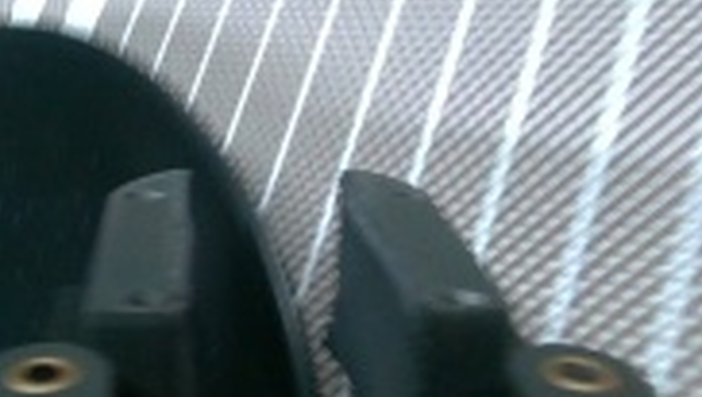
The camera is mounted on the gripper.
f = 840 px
1. Under 7 centimeters from the camera, the mat at (688, 117)? Return a boolean.
False
2. Along the viewing direction, how far away is the spot at (626, 387)?
7.2 centimeters
3. does the spot at (217, 121) sit closer to the lens than the spot at (572, 229) does
Return a boolean.
False
